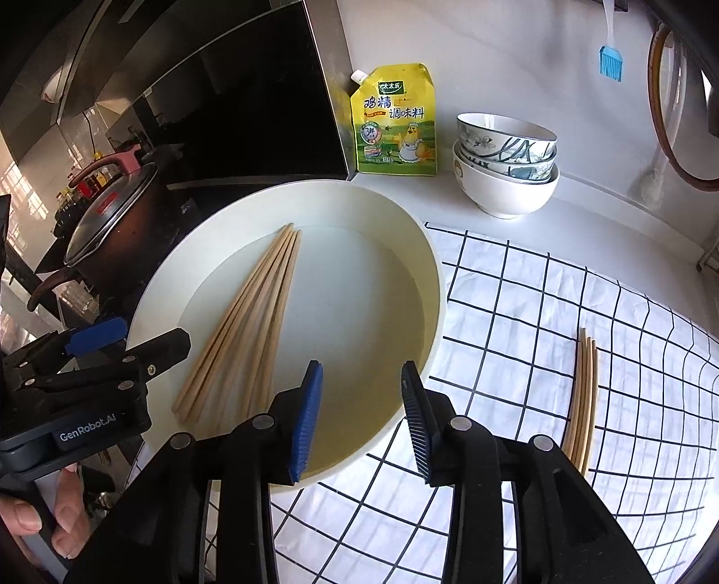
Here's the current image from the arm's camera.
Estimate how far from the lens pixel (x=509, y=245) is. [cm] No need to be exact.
~26 cm

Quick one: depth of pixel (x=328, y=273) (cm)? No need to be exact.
~27 cm

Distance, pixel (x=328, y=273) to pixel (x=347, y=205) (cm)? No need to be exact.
~7 cm

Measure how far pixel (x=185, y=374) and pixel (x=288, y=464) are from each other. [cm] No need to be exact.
~22 cm

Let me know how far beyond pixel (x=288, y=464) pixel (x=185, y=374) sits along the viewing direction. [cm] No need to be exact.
~16 cm

